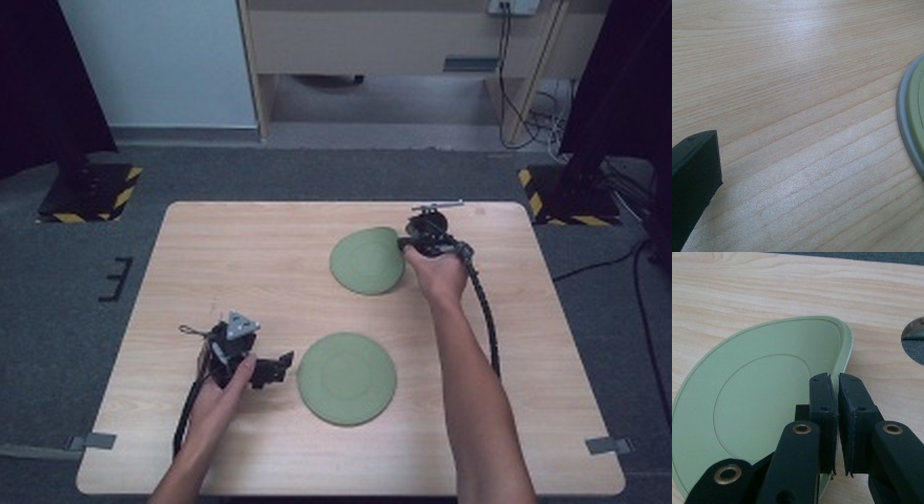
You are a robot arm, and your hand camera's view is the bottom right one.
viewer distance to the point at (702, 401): 7.3 inches.
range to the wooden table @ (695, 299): 10.1 inches.
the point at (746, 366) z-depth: 7.6 inches.
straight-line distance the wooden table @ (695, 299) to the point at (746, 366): 4.7 inches.
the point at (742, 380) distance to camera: 7.4 inches.
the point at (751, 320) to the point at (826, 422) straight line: 6.6 inches.
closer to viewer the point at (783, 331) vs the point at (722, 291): The point at (783, 331).
